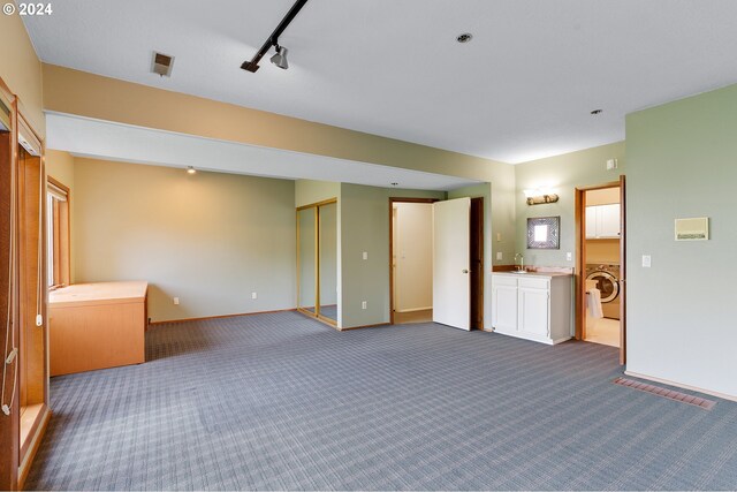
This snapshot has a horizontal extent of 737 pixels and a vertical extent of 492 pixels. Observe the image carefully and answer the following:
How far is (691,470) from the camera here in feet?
6.72

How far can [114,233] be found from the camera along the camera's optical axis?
5.62 metres

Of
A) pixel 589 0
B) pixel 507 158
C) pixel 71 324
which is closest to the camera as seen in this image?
pixel 589 0

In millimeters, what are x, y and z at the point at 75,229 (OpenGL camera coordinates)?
(-4375, 241, -5340)

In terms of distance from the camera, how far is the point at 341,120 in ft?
12.3

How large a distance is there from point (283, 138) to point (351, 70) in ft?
3.84

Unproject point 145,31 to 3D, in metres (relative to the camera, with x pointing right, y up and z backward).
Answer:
(-1.38, 1.33, -2.21)

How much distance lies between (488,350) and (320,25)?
3890mm

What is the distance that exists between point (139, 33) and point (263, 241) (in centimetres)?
481

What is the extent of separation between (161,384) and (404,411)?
2307mm

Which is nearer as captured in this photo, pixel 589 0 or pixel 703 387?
pixel 589 0

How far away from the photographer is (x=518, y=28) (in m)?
2.17

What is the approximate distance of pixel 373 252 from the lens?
585 cm

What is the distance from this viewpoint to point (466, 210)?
545 cm

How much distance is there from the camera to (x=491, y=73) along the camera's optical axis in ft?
9.00

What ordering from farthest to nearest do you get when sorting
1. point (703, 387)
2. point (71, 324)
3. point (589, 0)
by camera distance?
point (71, 324) > point (703, 387) > point (589, 0)

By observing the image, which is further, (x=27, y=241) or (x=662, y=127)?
(x=662, y=127)

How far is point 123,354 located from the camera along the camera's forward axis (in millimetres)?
3885

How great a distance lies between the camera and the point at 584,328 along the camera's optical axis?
4.95m

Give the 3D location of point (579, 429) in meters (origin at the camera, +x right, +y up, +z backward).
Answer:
(1.47, -1.27, -2.49)

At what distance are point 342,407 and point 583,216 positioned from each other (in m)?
4.12

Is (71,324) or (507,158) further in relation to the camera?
(507,158)

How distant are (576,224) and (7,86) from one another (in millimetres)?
5616
